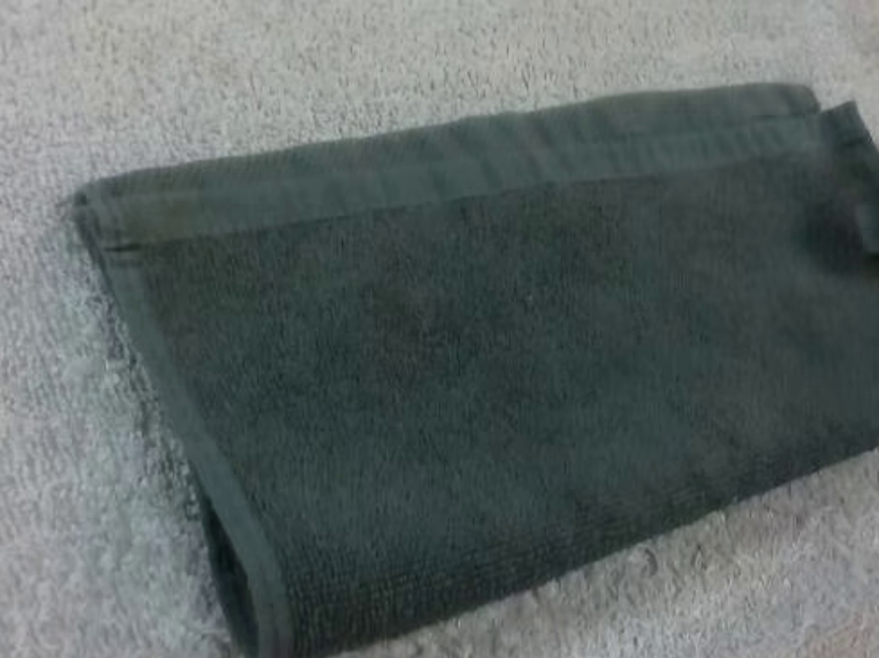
the cloth at <464, 358> breadth: 140 mm
the cloth at <464, 358> observed depth: 305 mm
